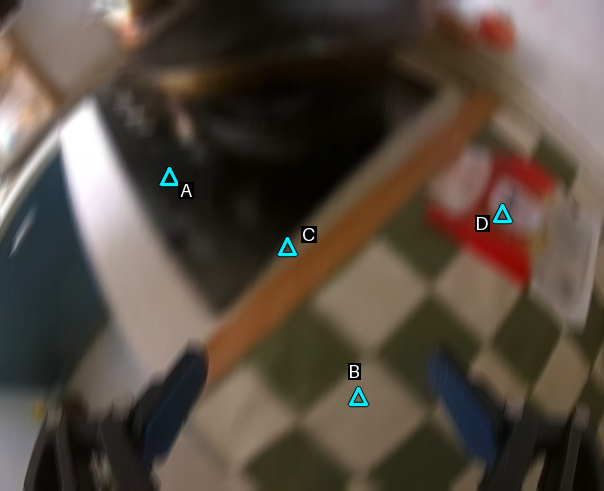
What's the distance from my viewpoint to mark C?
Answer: 251 millimeters
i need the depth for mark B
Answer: 196 millimeters
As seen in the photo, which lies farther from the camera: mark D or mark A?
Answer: mark A
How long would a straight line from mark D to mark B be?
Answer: 230 millimeters
